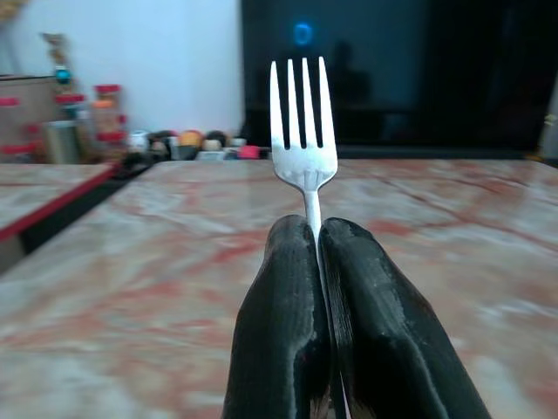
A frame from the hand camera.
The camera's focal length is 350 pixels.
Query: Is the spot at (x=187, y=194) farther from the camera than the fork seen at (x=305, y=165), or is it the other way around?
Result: the spot at (x=187, y=194)
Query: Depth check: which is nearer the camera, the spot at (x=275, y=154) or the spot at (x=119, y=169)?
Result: the spot at (x=275, y=154)
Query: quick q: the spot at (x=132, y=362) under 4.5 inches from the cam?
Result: no
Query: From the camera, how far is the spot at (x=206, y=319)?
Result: about 13.0 inches
